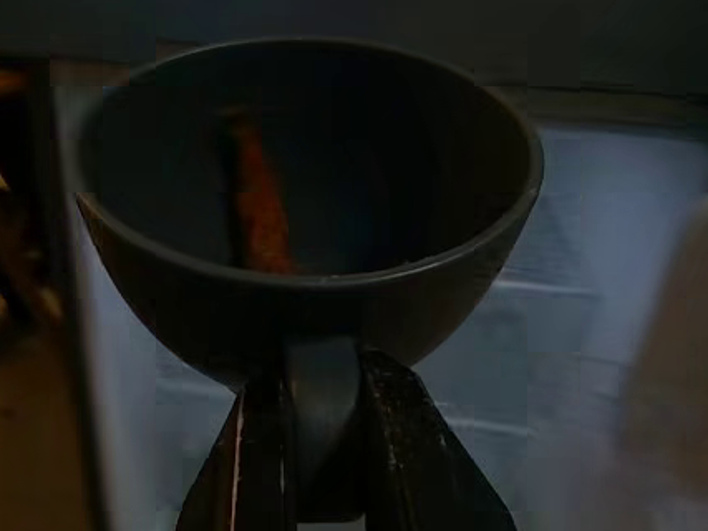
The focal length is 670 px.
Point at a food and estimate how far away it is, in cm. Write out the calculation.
Location: (259, 229)
Edges: (233, 196), (277, 189)
Size in the image = √((277 − 233)² + (196 − 189)²) = 45 px
True size ≈ 1.0 cm
Distance = focal length × true size / size in the image = 670 × 1.0 / 45 = 14.9 cm
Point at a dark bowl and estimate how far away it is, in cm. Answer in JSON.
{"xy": [412, 171], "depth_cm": 16.6}
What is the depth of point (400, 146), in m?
0.167
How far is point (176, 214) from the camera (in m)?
0.165
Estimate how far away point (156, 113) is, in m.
0.157
